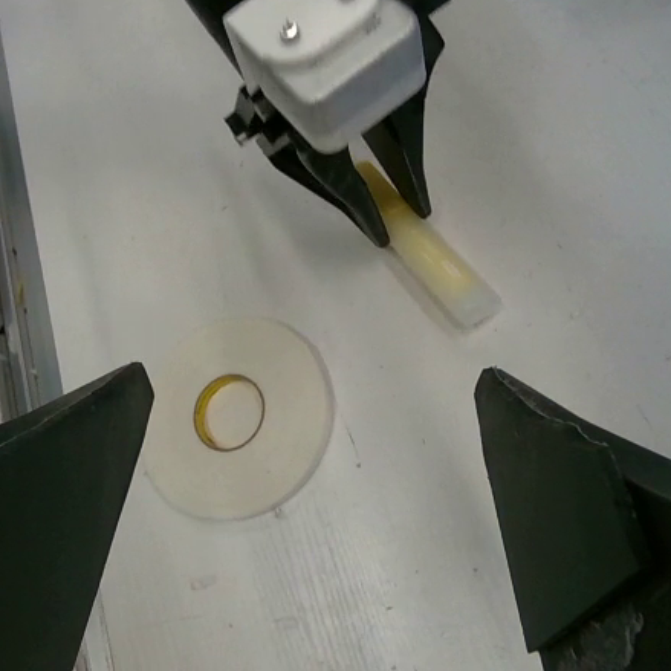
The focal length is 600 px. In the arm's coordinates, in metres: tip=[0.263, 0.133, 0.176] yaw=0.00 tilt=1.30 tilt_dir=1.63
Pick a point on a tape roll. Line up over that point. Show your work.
Tape roll: at (298, 430)
Going straight down, the gripper lands at: (399, 475)
Gap right in the picture ≈ -0.050 m
Gap up in the picture ≈ 0.024 m
Picture right, in the arm's axes = (cos(yaw), sin(yaw)) = (cos(0.00), sin(0.00)) = (1.000, 0.000)
Picture up, in the arm's axes = (-sin(yaw), cos(yaw)) = (0.000, 1.000)
Move = gap right × picture right + gap up × picture up = -0.050 × (1.000, 0.000) + 0.024 × (0.000, 1.000) = (-0.050, 0.024) m
New position = tip + move = (0.263, 0.133) + (-0.050, 0.024) = (0.213, 0.157) m
Length of the move = √((-0.050)² + 0.024²) = 0.055 m
Lined up before moving (within 0.02 m)? 0.055 ≥ 0.02, so no
